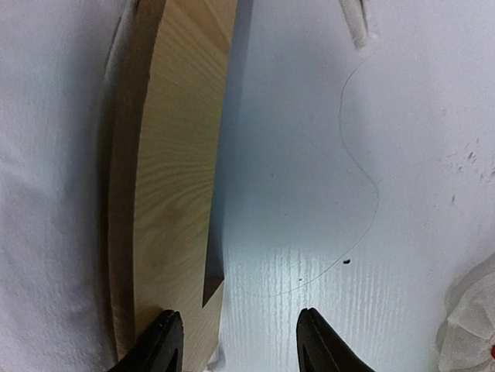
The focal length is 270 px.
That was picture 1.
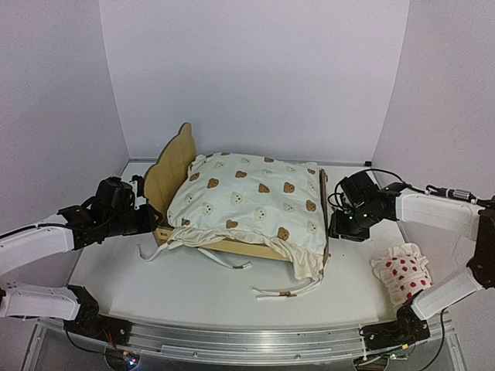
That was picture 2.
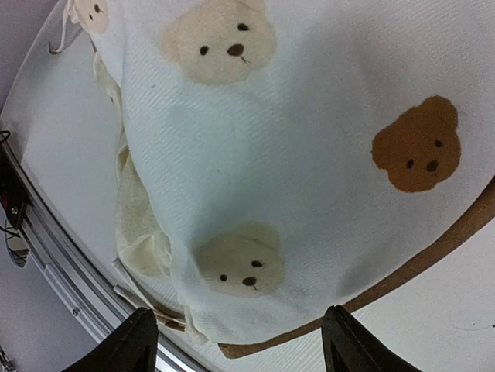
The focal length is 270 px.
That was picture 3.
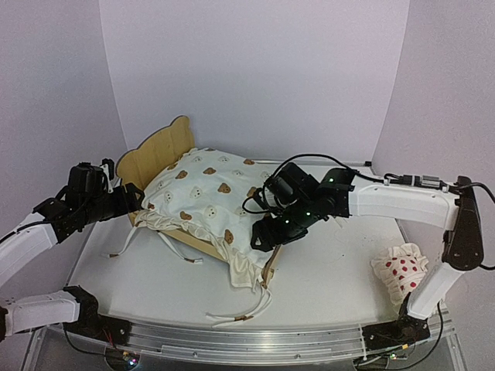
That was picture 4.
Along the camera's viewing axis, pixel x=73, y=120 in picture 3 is 313 millimetres out.
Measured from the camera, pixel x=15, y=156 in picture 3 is 360 millimetres away.
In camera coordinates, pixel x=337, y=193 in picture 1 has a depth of 158 millimetres.
